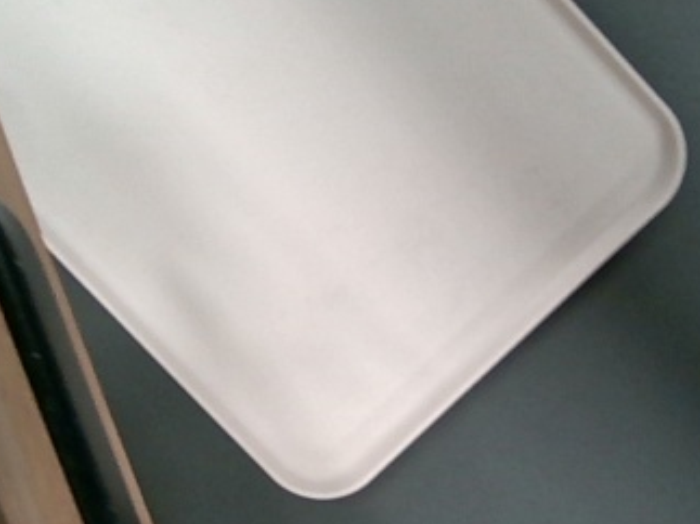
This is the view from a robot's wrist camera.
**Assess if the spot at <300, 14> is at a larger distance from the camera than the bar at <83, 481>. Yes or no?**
Yes.

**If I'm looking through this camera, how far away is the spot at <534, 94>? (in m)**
Looking through the camera, the spot at <534, 94> is about 0.419 m away.

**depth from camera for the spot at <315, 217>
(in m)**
Along the camera's viewing axis, the spot at <315, 217> is 0.429 m out.

